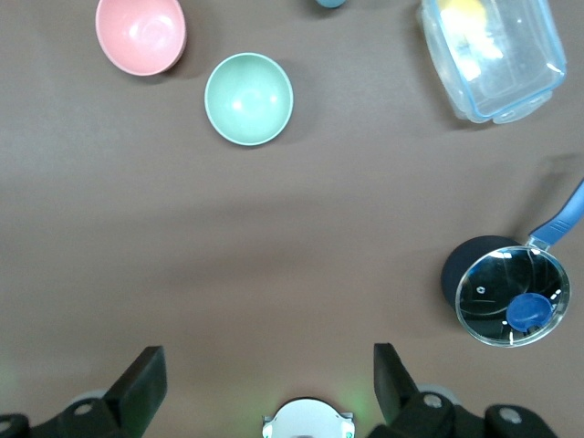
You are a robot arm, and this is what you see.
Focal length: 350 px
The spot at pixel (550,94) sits 50.4 centimetres from the camera.
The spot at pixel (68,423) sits 9.7 centimetres from the camera.
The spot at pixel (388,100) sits 56.8 centimetres from the camera.
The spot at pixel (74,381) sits 74.1 centimetres from the camera.
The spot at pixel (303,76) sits 57.0 centimetres from the camera.
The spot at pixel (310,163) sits 60.1 centimetres from the camera.
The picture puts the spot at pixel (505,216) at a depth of 59.6 centimetres.
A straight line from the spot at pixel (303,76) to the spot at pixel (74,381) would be 77.0 centimetres long.
